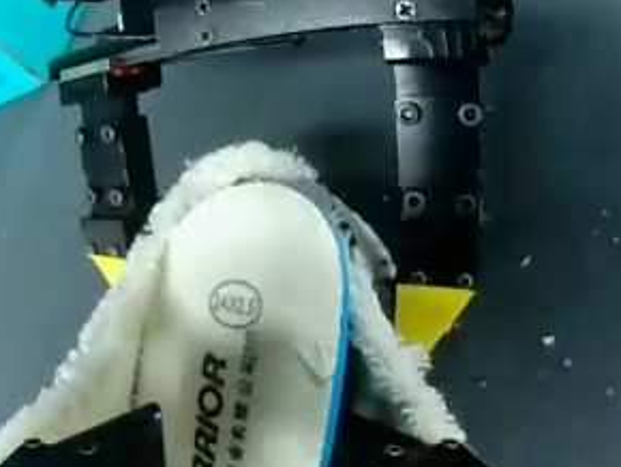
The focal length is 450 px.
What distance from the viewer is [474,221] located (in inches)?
4.09

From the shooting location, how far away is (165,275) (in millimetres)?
123

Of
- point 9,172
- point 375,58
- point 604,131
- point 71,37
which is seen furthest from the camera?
point 71,37

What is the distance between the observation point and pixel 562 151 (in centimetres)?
14.6

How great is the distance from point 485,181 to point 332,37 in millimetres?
92

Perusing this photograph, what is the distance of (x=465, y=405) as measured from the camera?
12.9 centimetres

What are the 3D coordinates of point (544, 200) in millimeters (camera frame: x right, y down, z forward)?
(82, -12, 142)

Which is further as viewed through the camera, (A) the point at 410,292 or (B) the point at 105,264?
(B) the point at 105,264

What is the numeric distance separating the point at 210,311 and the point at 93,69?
8.4 centimetres

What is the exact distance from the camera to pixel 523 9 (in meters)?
0.168

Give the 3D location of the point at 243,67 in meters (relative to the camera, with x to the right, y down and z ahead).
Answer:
(-0.029, -0.076, 0.196)

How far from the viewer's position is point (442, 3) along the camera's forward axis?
8.2 cm

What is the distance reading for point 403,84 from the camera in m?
0.099

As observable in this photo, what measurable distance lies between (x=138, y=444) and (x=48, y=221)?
6.22 inches

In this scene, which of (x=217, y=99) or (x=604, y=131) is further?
(x=217, y=99)

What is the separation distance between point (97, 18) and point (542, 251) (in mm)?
288

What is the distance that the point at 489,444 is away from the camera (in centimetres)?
12.3
